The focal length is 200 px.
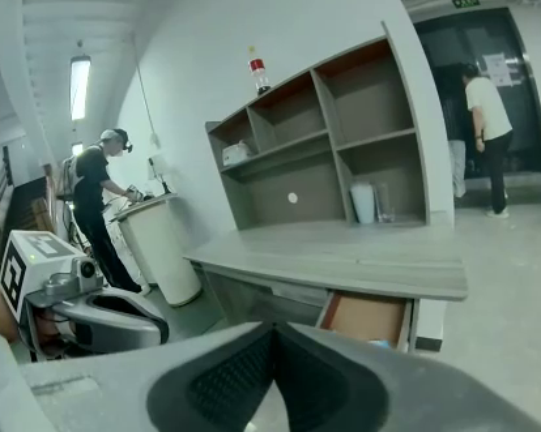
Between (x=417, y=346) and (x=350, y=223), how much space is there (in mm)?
738

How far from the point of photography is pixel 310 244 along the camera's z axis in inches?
24.44

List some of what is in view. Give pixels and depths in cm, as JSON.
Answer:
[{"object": "drawer", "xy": [370, 317], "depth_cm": 41.0}]

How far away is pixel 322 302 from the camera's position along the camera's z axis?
485 mm

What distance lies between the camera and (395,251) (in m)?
0.43

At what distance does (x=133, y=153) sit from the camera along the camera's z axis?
6.841 ft

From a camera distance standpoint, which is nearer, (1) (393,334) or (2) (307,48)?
(1) (393,334)

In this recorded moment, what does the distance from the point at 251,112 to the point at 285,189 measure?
37.8cm

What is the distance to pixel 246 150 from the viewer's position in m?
0.94

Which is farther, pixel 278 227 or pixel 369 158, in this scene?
pixel 278 227

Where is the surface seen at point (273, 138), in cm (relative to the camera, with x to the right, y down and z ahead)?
(1.4, -34.4, 85.2)

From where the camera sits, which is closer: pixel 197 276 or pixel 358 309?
pixel 358 309

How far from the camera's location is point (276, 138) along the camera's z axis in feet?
2.83

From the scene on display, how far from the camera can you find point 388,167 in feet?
2.04

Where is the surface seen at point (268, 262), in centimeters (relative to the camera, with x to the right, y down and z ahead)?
(-0.6, 14.0, 57.6)

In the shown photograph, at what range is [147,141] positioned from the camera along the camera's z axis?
1.75 metres

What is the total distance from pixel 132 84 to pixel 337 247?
2.48 m

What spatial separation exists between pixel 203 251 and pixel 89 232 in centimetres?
117.4
